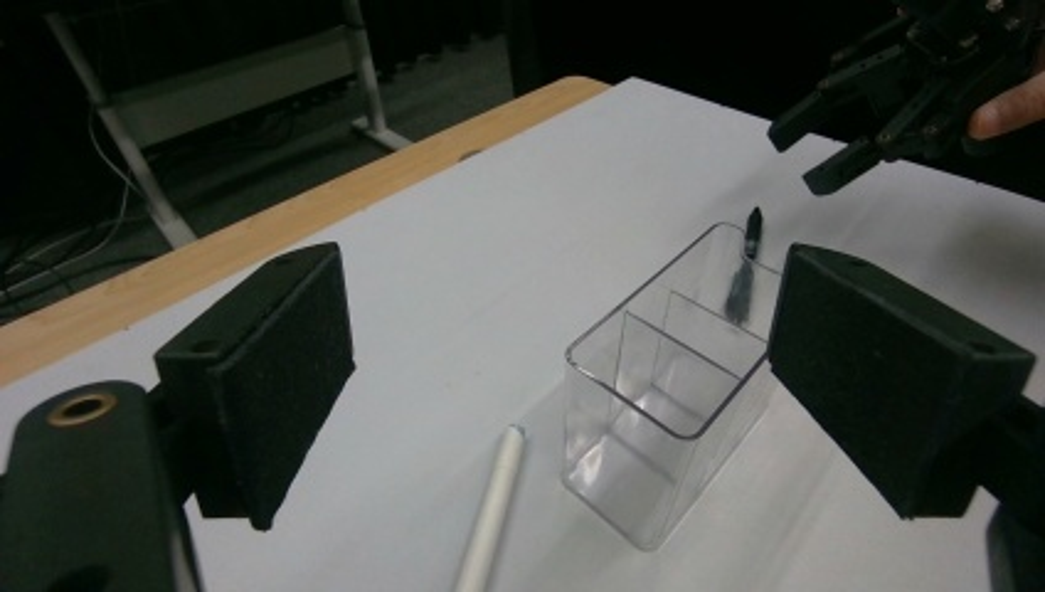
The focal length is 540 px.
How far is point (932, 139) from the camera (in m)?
0.305
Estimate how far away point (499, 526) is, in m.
0.265
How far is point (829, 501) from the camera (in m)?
0.274
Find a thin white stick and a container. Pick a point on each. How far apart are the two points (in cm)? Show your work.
Thin white stick: pixel (476, 563), depth ≈ 25.1 cm
Container: pixel (666, 381), depth ≈ 25.0 cm
Gap across the image ≈ 12.4 cm
Depth gap = 25.1 − 25.0 = 0.1 cm
Straight-line distance = √(gap across the image² + depth gap²) = √(12.4² + 0.1²) = 12.4 cm
